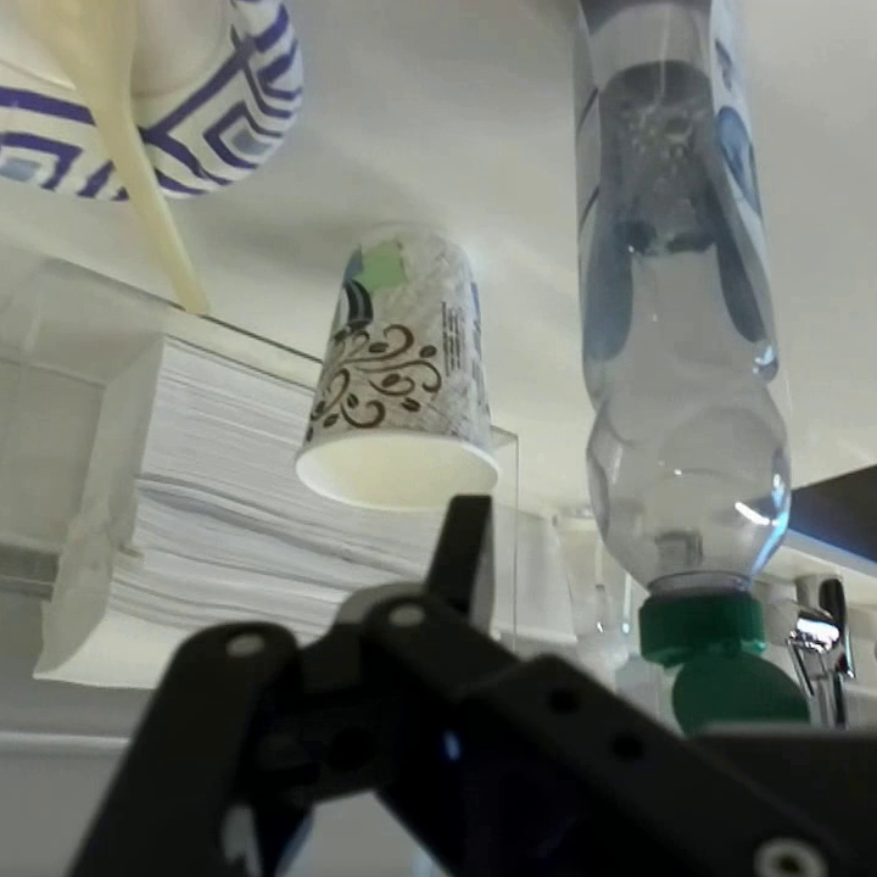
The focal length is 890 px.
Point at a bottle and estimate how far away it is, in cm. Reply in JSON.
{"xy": [688, 461], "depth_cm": 22.0}
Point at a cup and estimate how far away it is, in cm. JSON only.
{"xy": [396, 446], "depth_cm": 36.1}
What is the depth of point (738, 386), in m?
0.23
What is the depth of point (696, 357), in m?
0.23
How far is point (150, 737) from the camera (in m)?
0.09
